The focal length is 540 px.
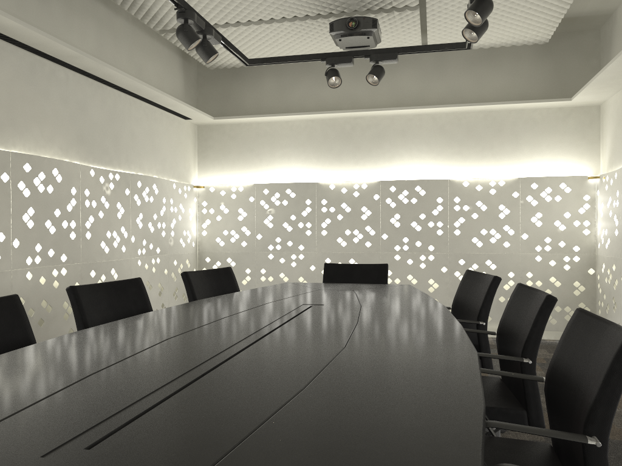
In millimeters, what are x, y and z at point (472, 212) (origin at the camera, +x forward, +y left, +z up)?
(4699, -1412, 183)

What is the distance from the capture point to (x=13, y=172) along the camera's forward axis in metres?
2.97

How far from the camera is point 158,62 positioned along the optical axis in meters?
4.65

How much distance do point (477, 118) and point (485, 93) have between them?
0.75 ft

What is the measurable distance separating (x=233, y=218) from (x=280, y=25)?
191cm

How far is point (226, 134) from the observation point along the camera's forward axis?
5.35 m

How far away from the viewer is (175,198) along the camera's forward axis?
191 inches

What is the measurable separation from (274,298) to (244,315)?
47cm

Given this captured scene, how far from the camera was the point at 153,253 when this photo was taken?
4485 millimetres

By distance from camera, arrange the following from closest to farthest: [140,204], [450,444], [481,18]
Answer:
[450,444]
[481,18]
[140,204]

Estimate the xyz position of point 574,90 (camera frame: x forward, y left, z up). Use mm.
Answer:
(4637, -2267, 1226)

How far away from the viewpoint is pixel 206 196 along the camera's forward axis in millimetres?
5256

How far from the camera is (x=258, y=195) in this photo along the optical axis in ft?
16.8

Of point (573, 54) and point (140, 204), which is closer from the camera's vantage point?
point (140, 204)

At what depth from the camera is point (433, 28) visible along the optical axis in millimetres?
4082

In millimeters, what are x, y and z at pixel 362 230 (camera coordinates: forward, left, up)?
(4908, -468, 25)

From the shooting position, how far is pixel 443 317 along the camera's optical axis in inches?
76.4

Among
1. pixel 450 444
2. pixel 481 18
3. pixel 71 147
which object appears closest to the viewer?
pixel 450 444

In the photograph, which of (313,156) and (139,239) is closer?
(139,239)

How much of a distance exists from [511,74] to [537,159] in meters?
0.79

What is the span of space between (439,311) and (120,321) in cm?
118

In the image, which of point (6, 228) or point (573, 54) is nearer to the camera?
point (6, 228)

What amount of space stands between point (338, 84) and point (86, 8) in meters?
1.83
